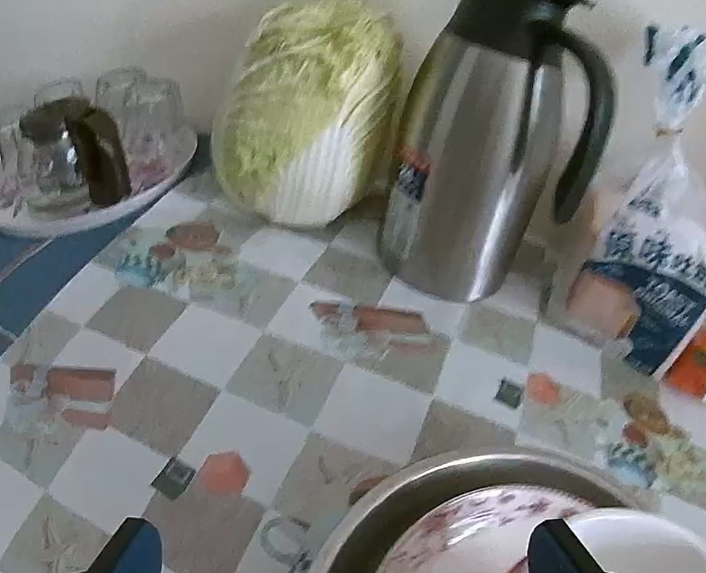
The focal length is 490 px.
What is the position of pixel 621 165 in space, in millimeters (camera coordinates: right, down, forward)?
(232, -118, 372)

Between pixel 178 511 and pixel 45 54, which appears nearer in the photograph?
pixel 178 511

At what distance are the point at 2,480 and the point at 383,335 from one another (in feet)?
0.972

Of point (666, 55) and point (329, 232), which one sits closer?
point (666, 55)

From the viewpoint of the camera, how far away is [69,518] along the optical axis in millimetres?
229

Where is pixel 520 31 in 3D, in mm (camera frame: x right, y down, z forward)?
(112, -181, 288)

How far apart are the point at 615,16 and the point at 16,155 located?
24.82 inches

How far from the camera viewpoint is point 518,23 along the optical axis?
0.932ft

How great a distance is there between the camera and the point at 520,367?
1.202 ft

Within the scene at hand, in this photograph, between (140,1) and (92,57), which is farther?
(92,57)

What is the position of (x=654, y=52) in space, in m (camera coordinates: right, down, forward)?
(0.233, -0.201, 0.299)

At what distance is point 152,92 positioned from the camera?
1.579 ft

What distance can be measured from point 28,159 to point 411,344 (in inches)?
16.53

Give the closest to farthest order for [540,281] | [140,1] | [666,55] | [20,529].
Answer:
[20,529] < [666,55] < [540,281] < [140,1]

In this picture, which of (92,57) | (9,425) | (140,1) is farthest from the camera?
(92,57)

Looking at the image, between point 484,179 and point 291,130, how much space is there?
0.492 ft

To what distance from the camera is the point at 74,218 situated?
42.3cm

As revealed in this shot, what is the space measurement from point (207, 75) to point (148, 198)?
18.8 cm

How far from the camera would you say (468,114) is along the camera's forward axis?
0.330 m

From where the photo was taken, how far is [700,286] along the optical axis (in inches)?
12.25

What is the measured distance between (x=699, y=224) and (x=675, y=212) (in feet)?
0.083

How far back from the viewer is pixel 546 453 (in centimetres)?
25.0

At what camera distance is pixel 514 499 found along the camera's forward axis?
231 millimetres
